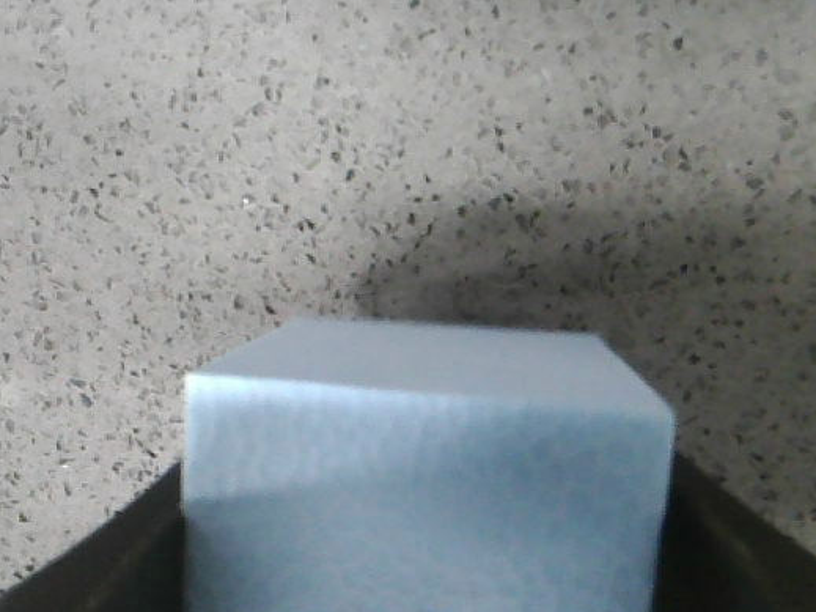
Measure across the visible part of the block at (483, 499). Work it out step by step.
Physical size: about 5.6 cm
Edges: (183, 499), (667, 499)
Size in pixels = 667 - 183 = 484 px
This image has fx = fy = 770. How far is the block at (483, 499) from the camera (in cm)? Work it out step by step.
Depth = focal length * physical size / size in pixels = 770 * 5.6 / 484 = 8.9 cm
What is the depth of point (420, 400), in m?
0.087
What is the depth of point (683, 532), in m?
0.091
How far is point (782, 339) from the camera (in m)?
0.157
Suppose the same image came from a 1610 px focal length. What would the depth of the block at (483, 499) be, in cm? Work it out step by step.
Depth = focal length * physical size / size in pixels = 1610 * 5.6 / 484 = 18.6 cm
